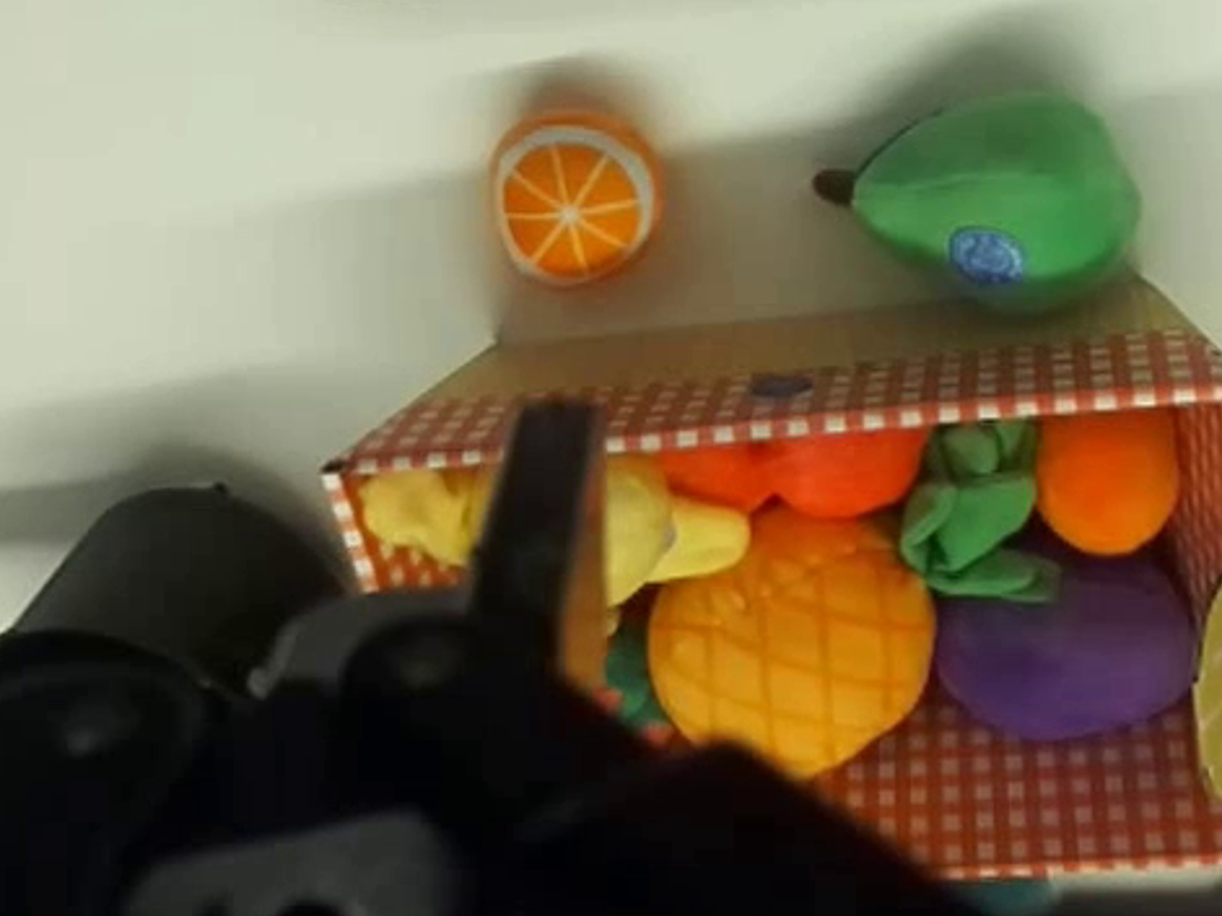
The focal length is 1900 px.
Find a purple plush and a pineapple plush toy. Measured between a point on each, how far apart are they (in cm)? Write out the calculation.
Purple plush: at (1059, 670), depth ≈ 60.1 cm
Pineapple plush toy: at (795, 631), depth ≈ 59.0 cm
Gap in the image plane ≈ 8.5 cm
Depth gap = 60.1 - 59.0 = 1.1 cm
Straight-line distance = sqrt(gap in the image plane^2 + depth gap^2) = sqrt(8.5^2 + 1.1^2) = 8.6 cm
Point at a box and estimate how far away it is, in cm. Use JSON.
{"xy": [992, 808], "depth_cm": 61.6}
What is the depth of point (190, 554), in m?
0.65
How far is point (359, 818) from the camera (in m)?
0.11
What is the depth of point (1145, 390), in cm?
51.4
